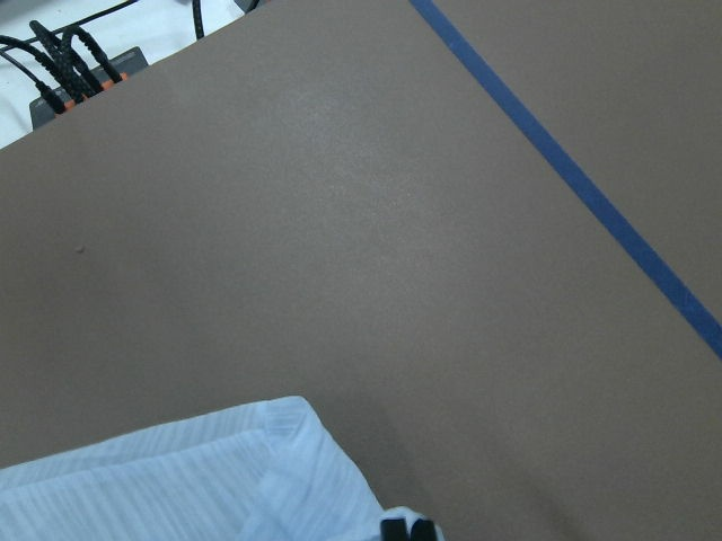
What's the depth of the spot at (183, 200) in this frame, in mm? It's about 255 mm away.
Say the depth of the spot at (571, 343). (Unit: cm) About 21.9 cm from the camera.
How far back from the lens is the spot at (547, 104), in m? About 0.258 m.
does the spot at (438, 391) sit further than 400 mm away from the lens No.
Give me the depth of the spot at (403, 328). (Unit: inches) It's about 8.9 in away.
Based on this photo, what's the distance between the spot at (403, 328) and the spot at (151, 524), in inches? approx 5.0 in
